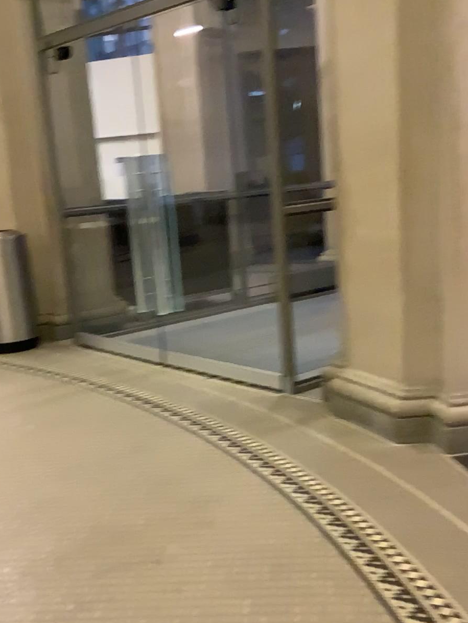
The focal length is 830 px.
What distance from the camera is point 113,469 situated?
159 inches

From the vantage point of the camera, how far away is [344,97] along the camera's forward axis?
419cm

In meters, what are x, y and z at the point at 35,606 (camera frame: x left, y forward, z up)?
(0.68, 2.76, -1.00)

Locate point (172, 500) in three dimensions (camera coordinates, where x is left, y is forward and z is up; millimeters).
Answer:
(272, 3601, -831)

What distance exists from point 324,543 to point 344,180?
6.48ft

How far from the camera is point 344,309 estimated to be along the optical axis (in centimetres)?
446

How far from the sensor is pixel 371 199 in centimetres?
417

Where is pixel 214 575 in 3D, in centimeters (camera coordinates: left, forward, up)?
(7, 291, -94)

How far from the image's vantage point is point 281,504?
3481 millimetres

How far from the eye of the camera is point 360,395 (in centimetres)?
439

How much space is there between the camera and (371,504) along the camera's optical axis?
341cm

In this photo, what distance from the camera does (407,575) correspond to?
2802 millimetres

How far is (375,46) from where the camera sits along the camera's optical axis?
395 cm
